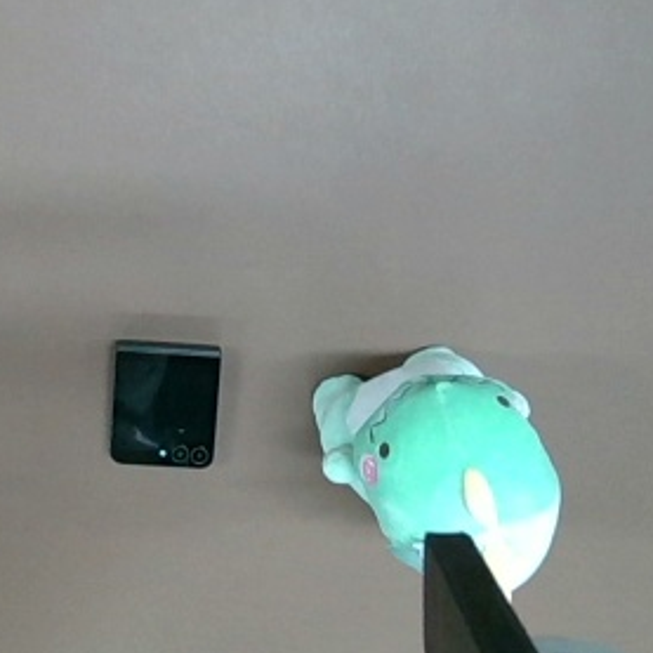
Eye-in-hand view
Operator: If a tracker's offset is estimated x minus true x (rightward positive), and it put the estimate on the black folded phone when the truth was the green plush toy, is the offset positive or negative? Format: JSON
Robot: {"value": "negative"}
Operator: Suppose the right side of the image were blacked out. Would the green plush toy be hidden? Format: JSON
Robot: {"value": "yes"}
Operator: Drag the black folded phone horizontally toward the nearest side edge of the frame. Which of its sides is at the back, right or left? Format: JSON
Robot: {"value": "right"}
